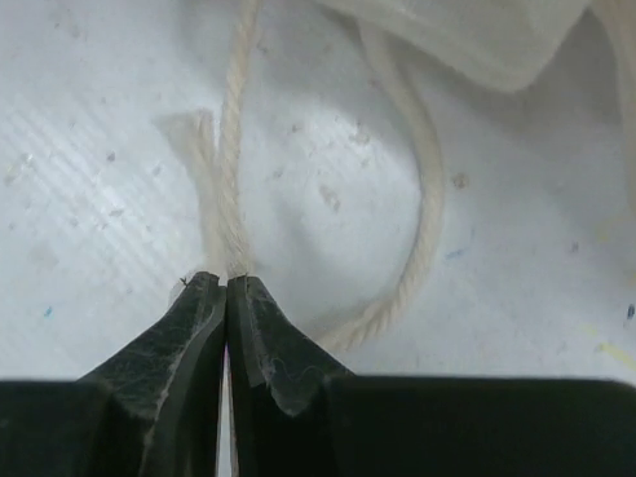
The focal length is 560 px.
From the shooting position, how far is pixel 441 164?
199 millimetres

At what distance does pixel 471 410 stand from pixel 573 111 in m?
0.189

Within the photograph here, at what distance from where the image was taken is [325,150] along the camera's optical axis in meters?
0.197

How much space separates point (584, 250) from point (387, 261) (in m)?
0.066

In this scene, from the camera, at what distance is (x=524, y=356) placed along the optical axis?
8.05 inches

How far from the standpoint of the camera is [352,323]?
0.201 metres

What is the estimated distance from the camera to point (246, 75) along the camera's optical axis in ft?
0.636

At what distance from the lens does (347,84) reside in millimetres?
196

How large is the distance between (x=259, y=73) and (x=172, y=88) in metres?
0.031

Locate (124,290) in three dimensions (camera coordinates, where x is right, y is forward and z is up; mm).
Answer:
(-70, 197, -19)

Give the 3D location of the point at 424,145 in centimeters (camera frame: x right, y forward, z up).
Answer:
(3.6, 19.8, 3.2)

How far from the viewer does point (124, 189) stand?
195 mm

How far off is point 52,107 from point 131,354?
0.464 ft

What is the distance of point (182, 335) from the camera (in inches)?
3.78

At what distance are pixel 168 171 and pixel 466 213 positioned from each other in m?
0.104

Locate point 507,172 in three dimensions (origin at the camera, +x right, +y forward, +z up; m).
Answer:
(0.063, 0.200, 0.023)

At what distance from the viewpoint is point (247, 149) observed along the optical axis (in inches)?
7.71

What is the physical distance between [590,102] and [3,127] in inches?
8.12
